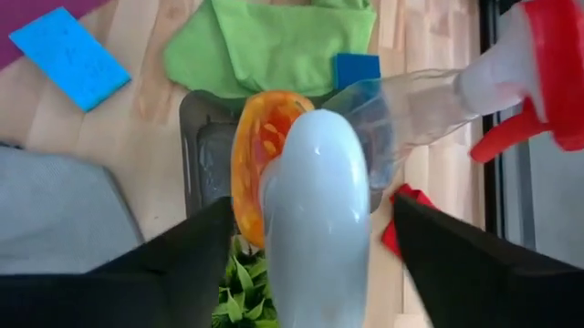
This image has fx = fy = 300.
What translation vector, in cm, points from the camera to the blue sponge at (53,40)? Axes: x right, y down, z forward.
(-25.8, -13.3, 31.9)

